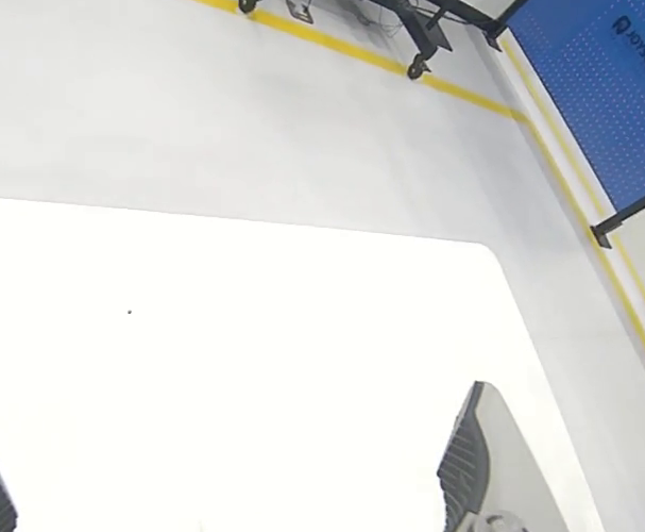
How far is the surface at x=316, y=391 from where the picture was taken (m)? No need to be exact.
0.5 m
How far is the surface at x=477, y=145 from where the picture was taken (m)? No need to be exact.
2.8 m
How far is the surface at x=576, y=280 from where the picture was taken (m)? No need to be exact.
2.8 m
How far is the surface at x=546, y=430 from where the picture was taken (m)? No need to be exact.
0.7 m
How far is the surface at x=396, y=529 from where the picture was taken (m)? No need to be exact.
0.4 m
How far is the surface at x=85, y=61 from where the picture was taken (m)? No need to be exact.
1.5 m
